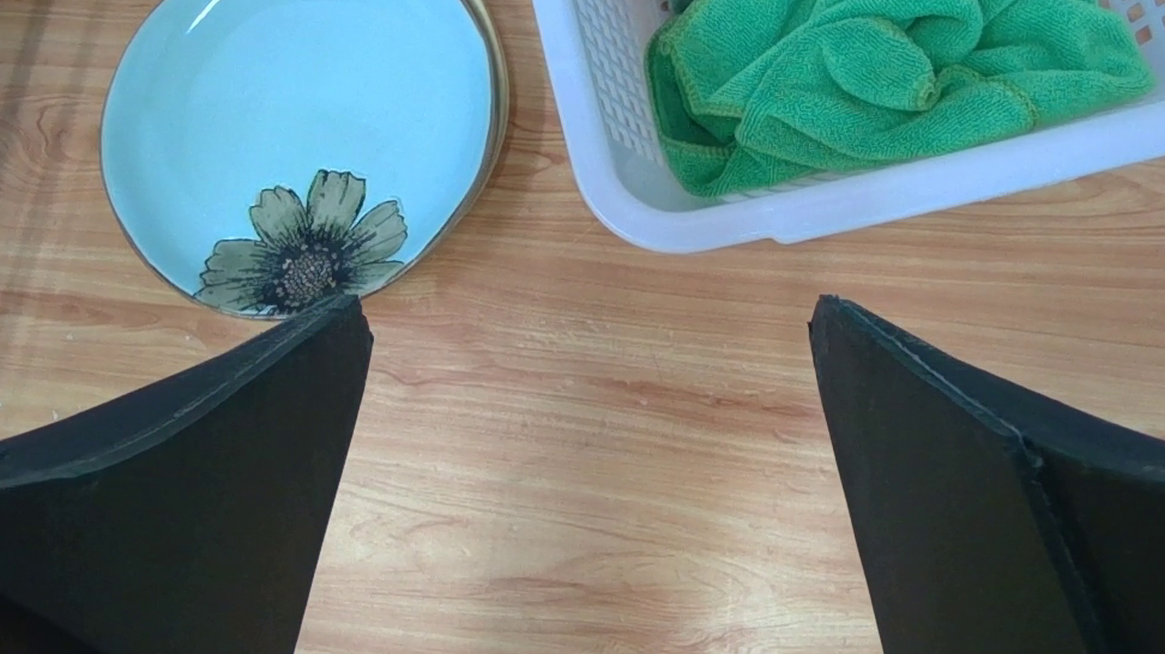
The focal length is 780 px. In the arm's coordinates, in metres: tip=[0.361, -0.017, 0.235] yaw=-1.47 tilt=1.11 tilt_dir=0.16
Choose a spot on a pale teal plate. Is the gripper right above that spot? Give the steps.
Pale teal plate: pixel (295, 103)
Spot straight below the gripper: (652, 364)
Gap right in the image ≈ -0.177 m
Gap up in the image ≈ 0.132 m
Image right, in the arm's axes = (cos(yaw), sin(yaw)) = (cos(-1.47), sin(-1.47)) = (0.101, -0.995)
Image up, in the arm's axes = (-sin(yaw), cos(yaw)) = (0.995, 0.101)
Move = gap right × image right + gap up × image up = -0.177 × (0.101, -0.995) + 0.132 × (0.995, 0.101) = (0.113, 0.189) m
New position = tip + move = (0.361, -0.017) + (0.113, 0.189) = (0.474, 0.172) m
Length of the move = √(0.113² + 0.189²) = 0.220 m
Lined up (within 0.02 m)? 0.220 ≥ 0.02, so no
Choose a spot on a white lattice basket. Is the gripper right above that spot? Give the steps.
White lattice basket: pixel (844, 201)
Spot straight below the gripper: (652, 364)
Gap right in the image ≈ 0.071 m
Gap up in the image ≈ 0.047 m
Image right, in the arm's axes = (cos(yaw), sin(yaw)) = (cos(-1.47), sin(-1.47)) = (0.101, -0.995)
Image up, in the arm's axes = (-sin(yaw), cos(yaw)) = (0.995, 0.101)
Move = gap right × image right + gap up × image up = 0.071 × (0.101, -0.995) + 0.047 × (0.995, 0.101) = (0.054, -0.066) m
New position = tip + move = (0.361, -0.017) + (0.054, -0.066) = (0.415, -0.083) m
Length of the move = √(0.054² + (-0.066)²) = 0.085 m
Lined up (within 0.02 m)? 0.085 ≥ 0.02, so no
